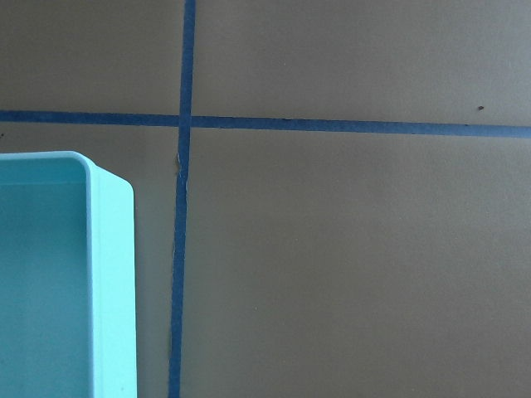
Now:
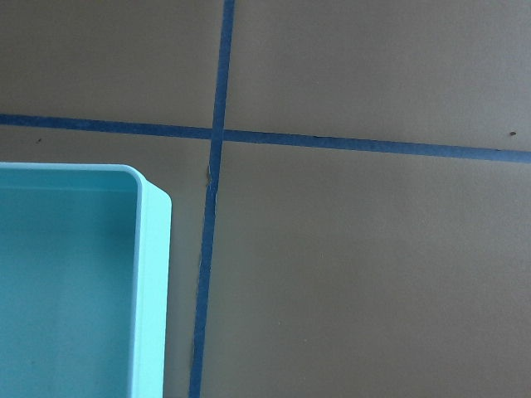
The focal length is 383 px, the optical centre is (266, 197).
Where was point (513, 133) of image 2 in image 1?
[482, 108]
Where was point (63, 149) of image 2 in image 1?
[26, 143]
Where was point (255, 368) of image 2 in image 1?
[233, 355]
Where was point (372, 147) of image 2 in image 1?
[342, 127]
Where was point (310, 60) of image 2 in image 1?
[276, 41]
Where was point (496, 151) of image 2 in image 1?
[465, 126]
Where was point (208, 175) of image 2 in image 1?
[177, 163]
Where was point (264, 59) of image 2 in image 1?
[229, 42]
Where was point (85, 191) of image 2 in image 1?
[51, 184]
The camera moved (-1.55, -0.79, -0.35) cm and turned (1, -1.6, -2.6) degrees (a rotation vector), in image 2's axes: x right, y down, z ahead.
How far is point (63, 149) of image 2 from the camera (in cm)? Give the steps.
Same point in image 1: (26, 143)
Lens distortion: small
Corrected for the turn = (26, 143) rotated by (-1, 1.6, 2.6) degrees = (44, 140)
Parallax in x = 44 - 63 = -19 px
Pixels from centre = 44 - 266 = -222 px
Depth = (focal length × move right - pixels from centre × move ahead) / parallax = (383 × (-1.55) - (-222) × (-0.35)) / (-19) = (-593.65 - 77.7) / (-19) = -671.35 / (-19) = 35.3 cm
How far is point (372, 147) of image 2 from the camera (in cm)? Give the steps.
Same point in image 1: (342, 127)
Lens distortion: small
Corrected for the turn = (342, 127) rotated by (-1, 1.6, 2.6) degrees = (356, 137)
Parallax in x = 356 - 372 = -16 px
Pixels from centre = 356 - 266 = 90 px
Depth = (focal length × move right - pixels from centre × move ahead) / parallax = (383 × (-1.55) - 90 × (-0.35)) / (-16) = (-593.65 - (-31.5)) / (-16) = -562.15 / (-16) = 35.1 cm
